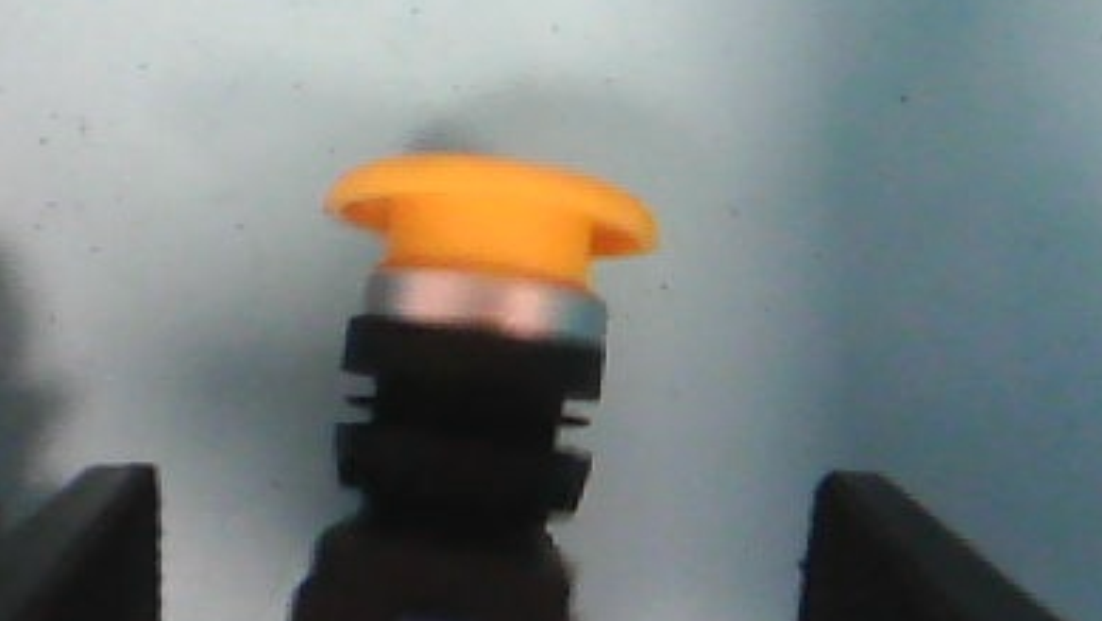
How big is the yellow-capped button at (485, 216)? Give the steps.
True span ≈ 3.9 cm
Edge pixels: (326, 201), (656, 234)
Span in pixels = √((656 - 326)² + (234 - 201)²) = 332 px
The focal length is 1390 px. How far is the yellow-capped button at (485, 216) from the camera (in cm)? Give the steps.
Depth = focal length × true span / span in pixels = 1390 × 3.9 / 332 = 16.3 cm
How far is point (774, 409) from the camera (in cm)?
19.2
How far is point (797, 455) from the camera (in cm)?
19.0
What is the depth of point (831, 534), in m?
0.120
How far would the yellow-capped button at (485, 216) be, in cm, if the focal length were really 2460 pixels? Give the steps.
Depth = focal length × true span / span in pixels = 2460 × 3.9 / 332 = 28.9 cm
